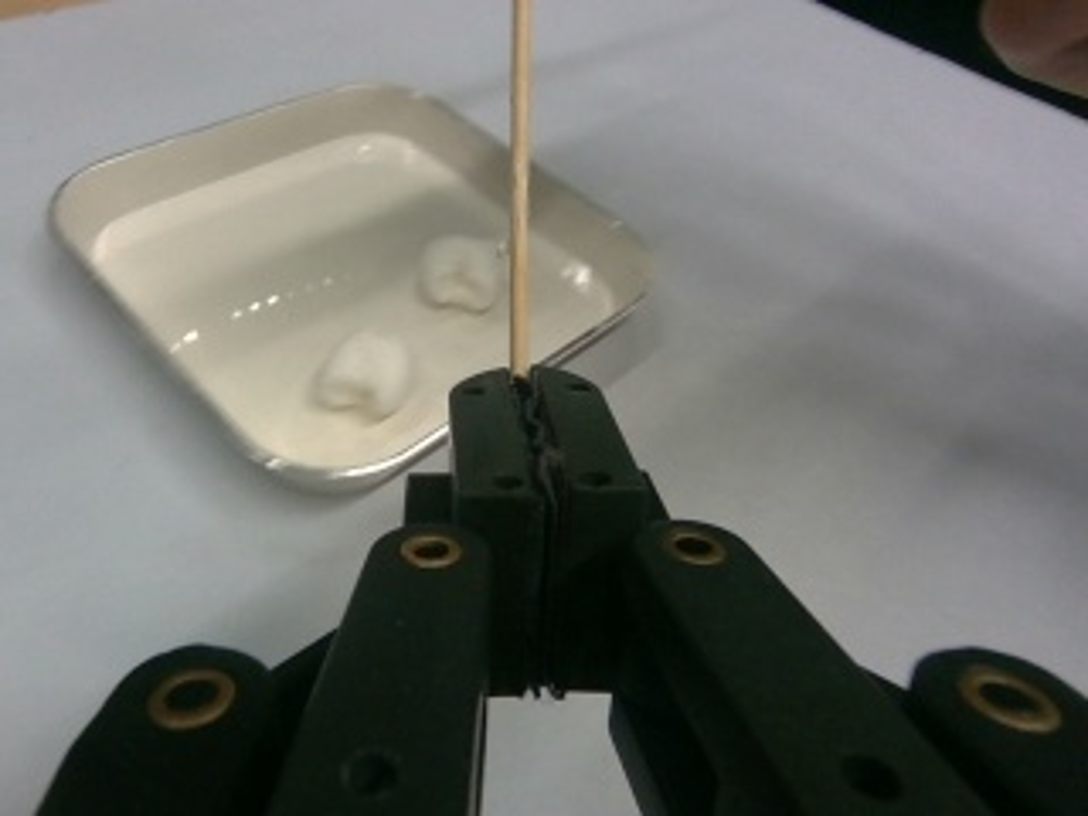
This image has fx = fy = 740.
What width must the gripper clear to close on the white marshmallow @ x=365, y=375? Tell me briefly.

25 mm

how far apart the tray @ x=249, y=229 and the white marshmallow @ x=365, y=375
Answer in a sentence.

That's roughly 79 mm.

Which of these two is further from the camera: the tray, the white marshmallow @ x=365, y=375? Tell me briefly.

Farther: the tray

